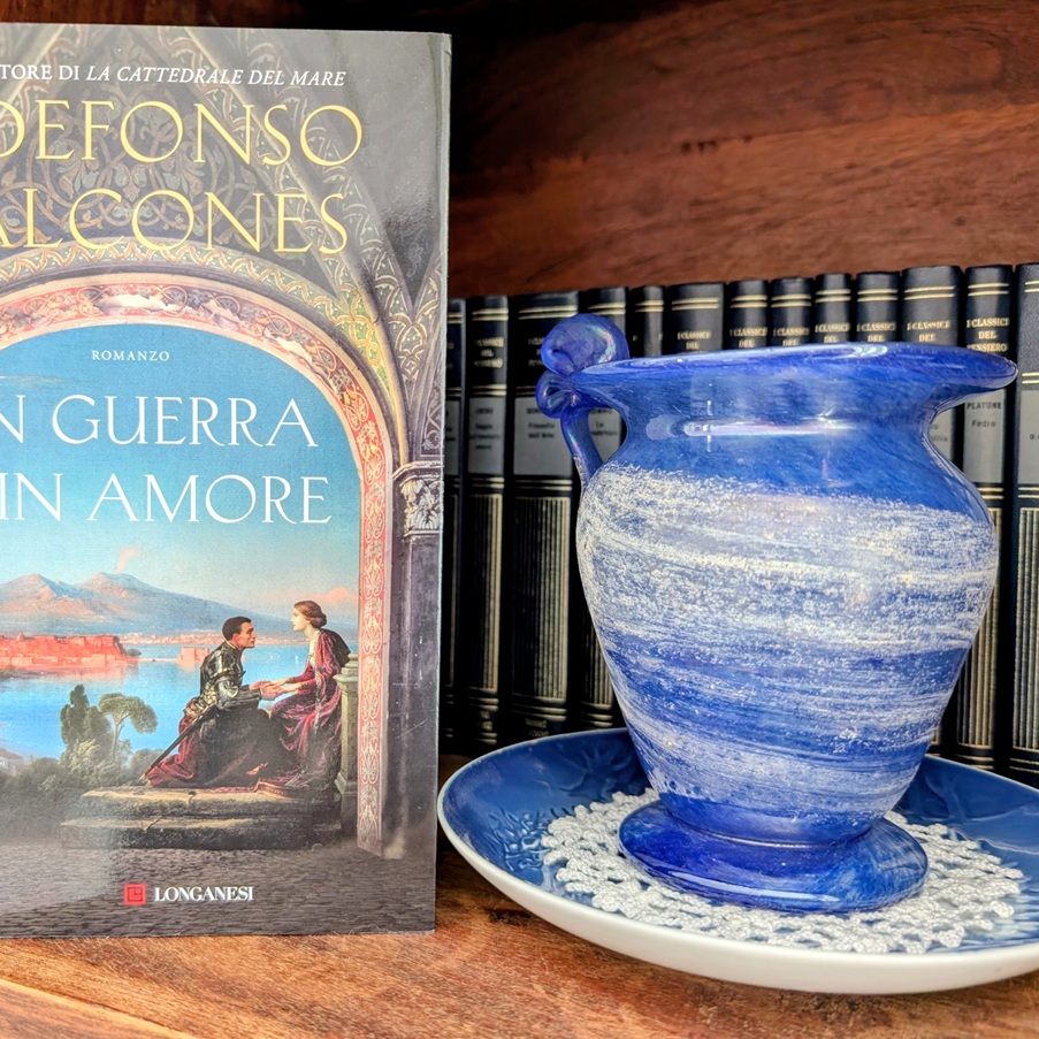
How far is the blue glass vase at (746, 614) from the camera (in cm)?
27.7
